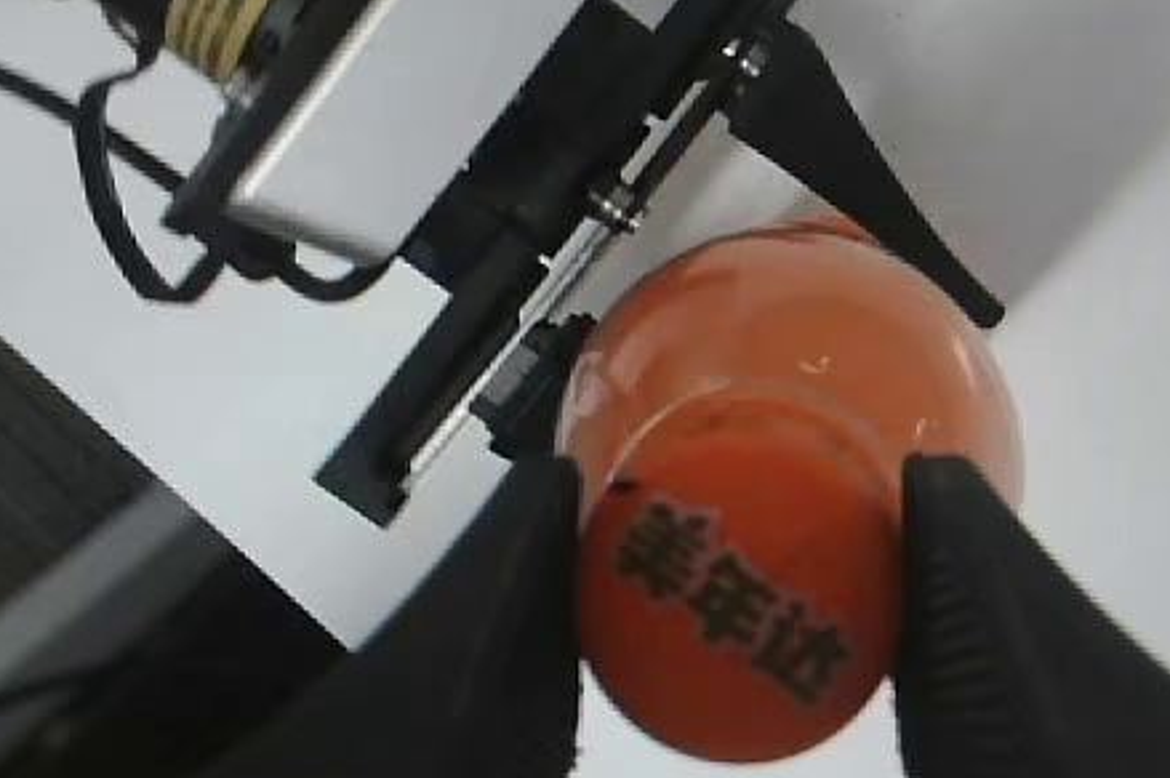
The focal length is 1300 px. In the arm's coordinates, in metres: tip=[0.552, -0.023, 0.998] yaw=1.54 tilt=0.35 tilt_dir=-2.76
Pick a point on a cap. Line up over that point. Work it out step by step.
Cap: at (736, 587)
Where the gripper would land: (744, 561)
Gap right in the picture ≈ 0.002 m
Gap up in the picture ≈ 0.002 m
Picture right, in the arm's axes = (cos(yaw), sin(yaw)) = (cos(1.54), sin(1.54)) = (0.031, 1.000)
Picture up, in the arm's axes = (-sin(yaw), cos(yaw)) = (-1.000, 0.031)
Move = gap right * picture right + gap up * picture up = 0.002 * (0.031, 1.000) + 0.002 * (-1.000, 0.031) = (-0.002, 0.002) m
Goal = tip + move = (0.552, -0.023) + (-0.002, 0.002) = (0.550, -0.021) m
Length of the move = sqrt((-0.002)^2 + 0.002^2) = 0.003 m
Already lined up (within 0.02 m)? 0.003 < 0.02, so yes
